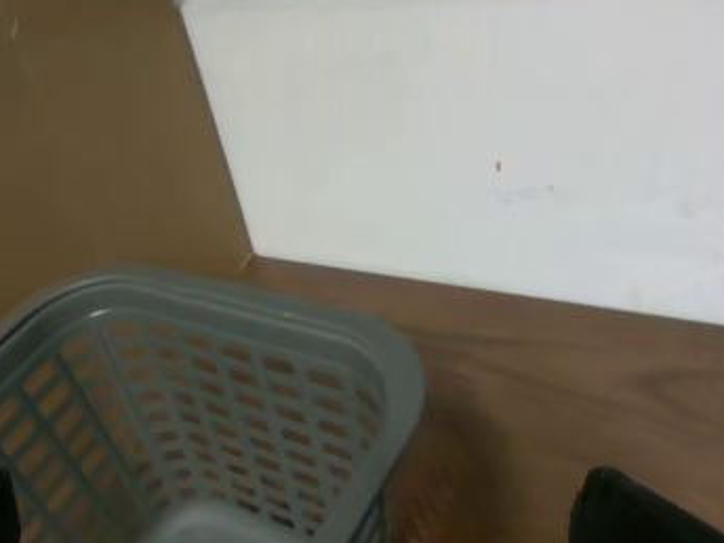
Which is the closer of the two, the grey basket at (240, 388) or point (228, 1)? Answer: The grey basket at (240, 388).
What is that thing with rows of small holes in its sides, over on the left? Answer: It's a grey plastic basket.
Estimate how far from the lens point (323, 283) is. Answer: 881 mm.
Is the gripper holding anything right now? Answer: No, nothing can be seen in the gripper's grasp; only dark tips show at the edges of the photo.
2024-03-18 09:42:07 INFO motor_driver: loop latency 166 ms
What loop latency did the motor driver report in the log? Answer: The motor driver reported a loop latency of 166 ms.
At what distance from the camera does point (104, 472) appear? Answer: 529 mm.
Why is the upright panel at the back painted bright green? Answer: The panel at the back isn't green; it's white with a few small marks on it.
